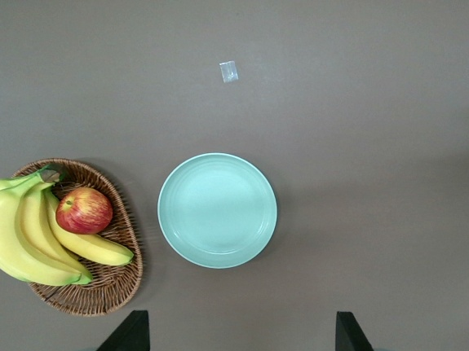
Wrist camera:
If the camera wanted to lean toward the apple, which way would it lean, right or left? left
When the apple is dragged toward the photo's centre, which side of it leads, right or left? right
